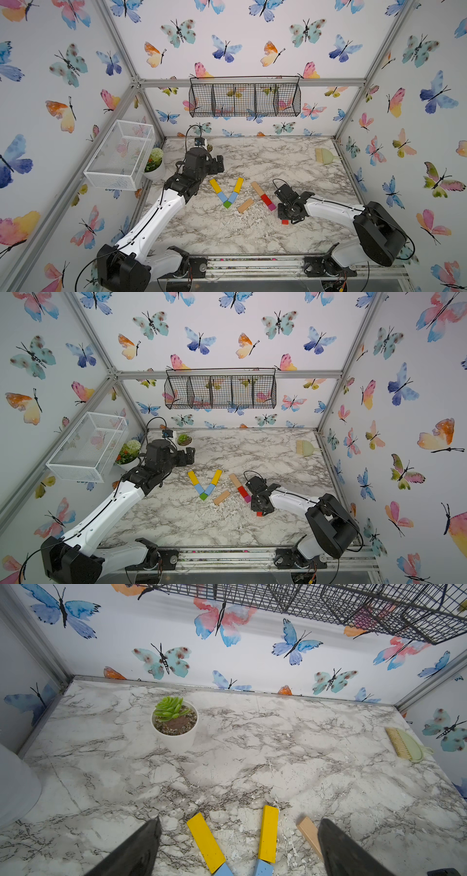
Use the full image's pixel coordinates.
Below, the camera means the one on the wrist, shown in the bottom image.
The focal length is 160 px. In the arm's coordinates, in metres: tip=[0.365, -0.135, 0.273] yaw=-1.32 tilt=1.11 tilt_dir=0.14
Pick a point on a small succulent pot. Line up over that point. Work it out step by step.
Small succulent pot: at (175, 725)
Where the gripper would land: (207, 848)
Offset right in the image ≈ -0.086 m
Offset up in the image ≈ 0.187 m
Image right, in the arm's axes = (cos(yaw), sin(yaw)) = (cos(-1.32), sin(-1.32)) = (0.248, -0.969)
Image up, in the arm's axes = (-sin(yaw), cos(yaw)) = (0.969, 0.248)
Move = offset right * image right + offset up * image up = -0.086 * (0.248, -0.969) + 0.187 * (0.969, 0.248) = (0.160, 0.130) m
Target = tip + move = (0.365, -0.135) + (0.160, 0.130) = (0.525, -0.005) m
Length of the move = sqrt(0.160^2 + 0.130^2) = 0.206 m
Lined up before moving (within 0.02 m)? 0.206 >= 0.02, so no
